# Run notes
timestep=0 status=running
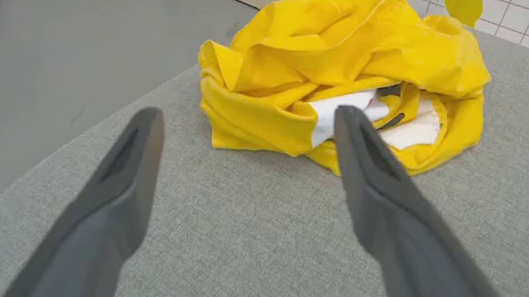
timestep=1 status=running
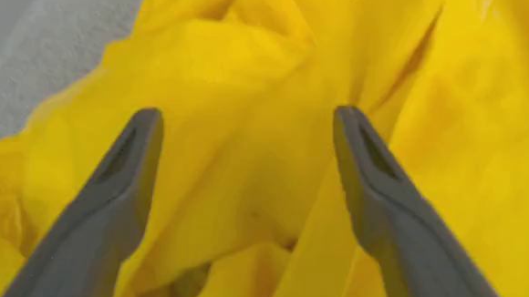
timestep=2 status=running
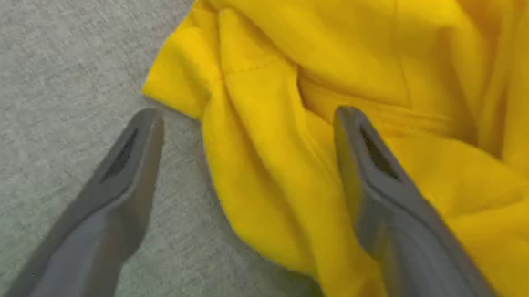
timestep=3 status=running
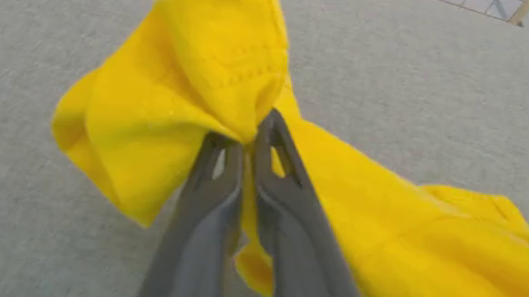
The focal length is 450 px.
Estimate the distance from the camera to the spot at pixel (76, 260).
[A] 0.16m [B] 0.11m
A
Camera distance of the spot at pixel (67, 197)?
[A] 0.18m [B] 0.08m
A
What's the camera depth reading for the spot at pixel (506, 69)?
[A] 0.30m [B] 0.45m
A
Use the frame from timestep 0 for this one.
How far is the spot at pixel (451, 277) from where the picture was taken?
0.07m
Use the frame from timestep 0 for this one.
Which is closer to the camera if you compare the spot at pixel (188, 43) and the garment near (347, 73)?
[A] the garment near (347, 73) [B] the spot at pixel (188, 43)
A
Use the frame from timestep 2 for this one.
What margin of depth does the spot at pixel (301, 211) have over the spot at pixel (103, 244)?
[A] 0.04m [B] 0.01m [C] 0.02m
A
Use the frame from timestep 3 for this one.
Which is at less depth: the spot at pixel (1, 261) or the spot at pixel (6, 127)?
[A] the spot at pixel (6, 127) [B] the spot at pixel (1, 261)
B
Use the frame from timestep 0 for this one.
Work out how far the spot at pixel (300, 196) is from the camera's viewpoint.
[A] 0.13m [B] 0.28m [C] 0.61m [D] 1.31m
B
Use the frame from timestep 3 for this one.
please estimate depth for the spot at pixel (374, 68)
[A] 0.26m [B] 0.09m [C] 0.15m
A
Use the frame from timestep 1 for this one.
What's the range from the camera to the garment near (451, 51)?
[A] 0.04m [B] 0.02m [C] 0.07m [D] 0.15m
D
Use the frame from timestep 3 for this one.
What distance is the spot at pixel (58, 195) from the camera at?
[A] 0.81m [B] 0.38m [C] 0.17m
C
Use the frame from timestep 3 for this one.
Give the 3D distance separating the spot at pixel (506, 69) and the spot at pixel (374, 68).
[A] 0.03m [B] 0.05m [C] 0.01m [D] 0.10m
D
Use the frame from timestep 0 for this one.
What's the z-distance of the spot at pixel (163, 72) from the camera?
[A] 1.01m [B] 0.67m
A
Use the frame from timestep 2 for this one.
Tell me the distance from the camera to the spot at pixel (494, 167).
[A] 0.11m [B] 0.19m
A
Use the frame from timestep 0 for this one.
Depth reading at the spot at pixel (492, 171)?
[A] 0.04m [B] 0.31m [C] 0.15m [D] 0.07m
B
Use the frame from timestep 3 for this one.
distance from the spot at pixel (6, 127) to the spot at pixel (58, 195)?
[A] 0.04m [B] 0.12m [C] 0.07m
A
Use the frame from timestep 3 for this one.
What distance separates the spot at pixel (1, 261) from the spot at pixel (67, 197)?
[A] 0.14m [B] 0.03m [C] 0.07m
B
